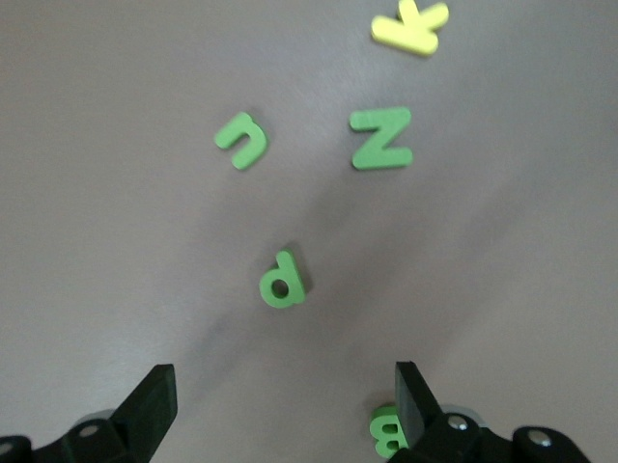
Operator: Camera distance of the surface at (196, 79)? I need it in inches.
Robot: 8.0 inches
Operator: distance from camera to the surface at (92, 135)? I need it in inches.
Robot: 8.4 inches
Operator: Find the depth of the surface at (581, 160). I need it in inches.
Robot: 7.7 inches
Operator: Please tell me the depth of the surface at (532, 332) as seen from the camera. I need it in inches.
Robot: 8.5 inches
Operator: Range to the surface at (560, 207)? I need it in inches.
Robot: 7.9 inches
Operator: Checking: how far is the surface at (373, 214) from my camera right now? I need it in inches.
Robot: 8.3 inches
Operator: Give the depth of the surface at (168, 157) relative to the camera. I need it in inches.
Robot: 8.4 inches
